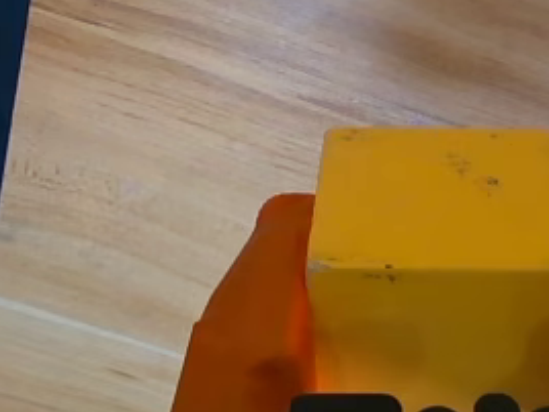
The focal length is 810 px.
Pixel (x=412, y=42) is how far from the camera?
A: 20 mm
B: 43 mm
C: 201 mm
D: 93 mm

C

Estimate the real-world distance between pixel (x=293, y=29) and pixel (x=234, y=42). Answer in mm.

16 mm

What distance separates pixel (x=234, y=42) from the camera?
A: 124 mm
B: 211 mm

B

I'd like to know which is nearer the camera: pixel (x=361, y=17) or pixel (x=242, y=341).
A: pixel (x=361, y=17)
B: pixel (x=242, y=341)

B

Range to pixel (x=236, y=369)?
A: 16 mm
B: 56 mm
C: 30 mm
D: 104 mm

D

